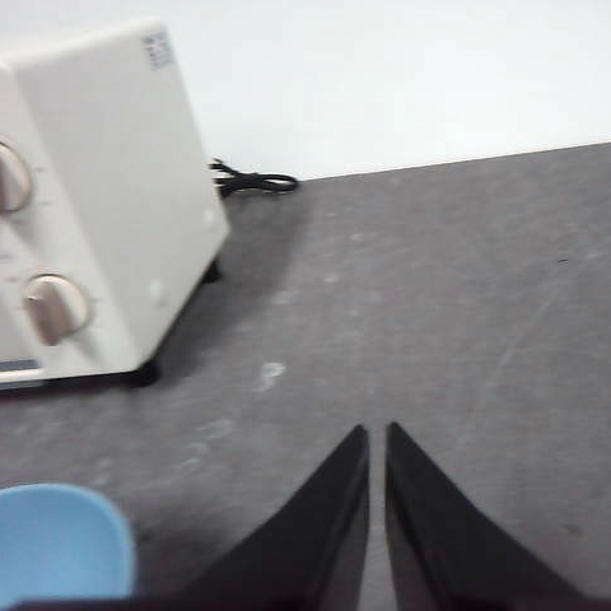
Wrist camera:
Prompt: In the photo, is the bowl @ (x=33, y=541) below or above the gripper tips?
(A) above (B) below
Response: (B)

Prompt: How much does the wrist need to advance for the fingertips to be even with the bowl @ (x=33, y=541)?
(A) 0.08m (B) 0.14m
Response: (A)

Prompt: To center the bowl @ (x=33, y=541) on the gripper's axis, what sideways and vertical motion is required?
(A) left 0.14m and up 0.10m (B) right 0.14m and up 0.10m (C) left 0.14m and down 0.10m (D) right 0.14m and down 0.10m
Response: (C)

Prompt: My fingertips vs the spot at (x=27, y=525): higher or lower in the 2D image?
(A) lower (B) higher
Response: (B)

